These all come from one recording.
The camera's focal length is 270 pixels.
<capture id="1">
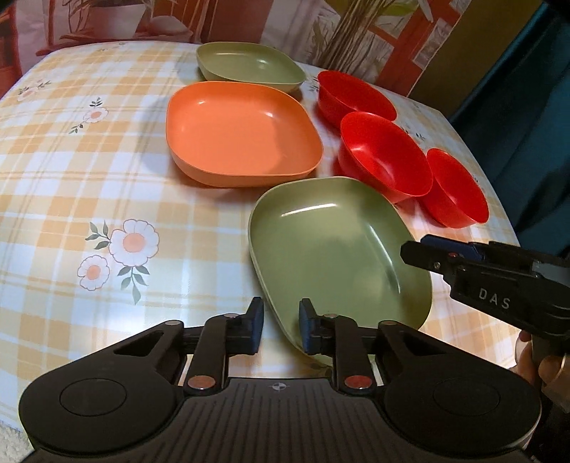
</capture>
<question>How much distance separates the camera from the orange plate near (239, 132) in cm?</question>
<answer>26.5</answer>
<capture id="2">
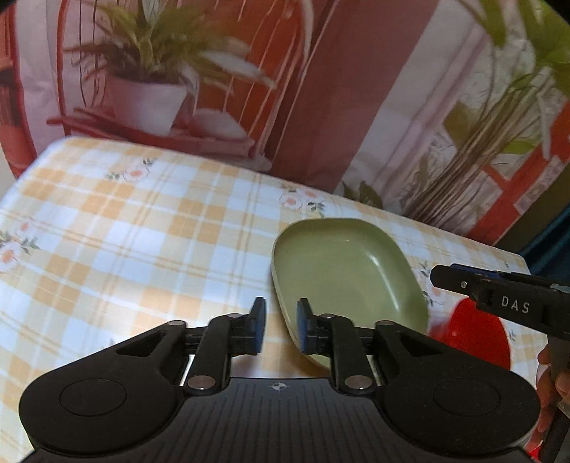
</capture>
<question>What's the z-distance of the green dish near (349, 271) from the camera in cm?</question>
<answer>25.4</answer>
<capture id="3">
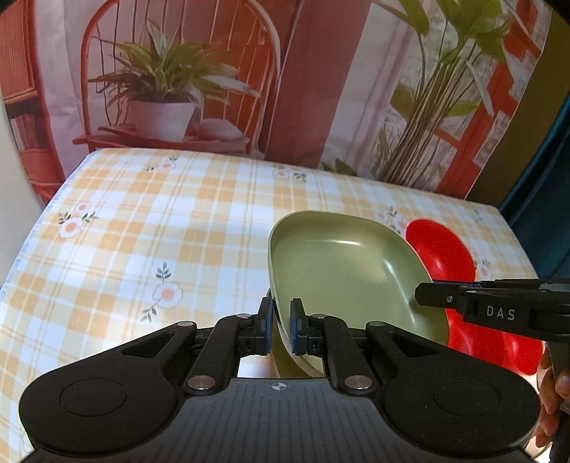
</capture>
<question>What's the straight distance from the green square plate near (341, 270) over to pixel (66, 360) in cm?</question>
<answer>28.1</answer>
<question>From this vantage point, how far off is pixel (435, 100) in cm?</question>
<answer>39.4</answer>
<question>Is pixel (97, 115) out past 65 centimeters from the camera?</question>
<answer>Nope.</answer>
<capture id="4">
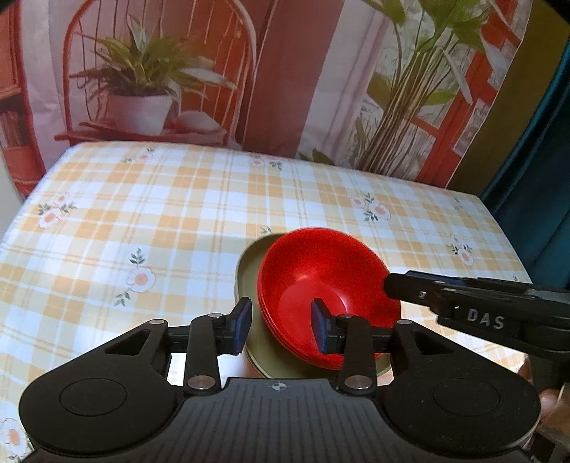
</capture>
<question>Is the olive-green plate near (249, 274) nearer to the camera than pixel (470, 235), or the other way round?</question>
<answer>olive-green plate near (249, 274)</answer>
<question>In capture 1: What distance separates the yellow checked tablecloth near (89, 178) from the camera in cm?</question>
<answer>19.1</answer>
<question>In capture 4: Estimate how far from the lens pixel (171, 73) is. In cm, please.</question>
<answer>38.5</answer>
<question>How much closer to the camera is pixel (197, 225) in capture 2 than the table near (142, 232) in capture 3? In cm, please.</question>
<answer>4.3</answer>
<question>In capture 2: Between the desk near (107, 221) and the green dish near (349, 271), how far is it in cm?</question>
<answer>24.8</answer>
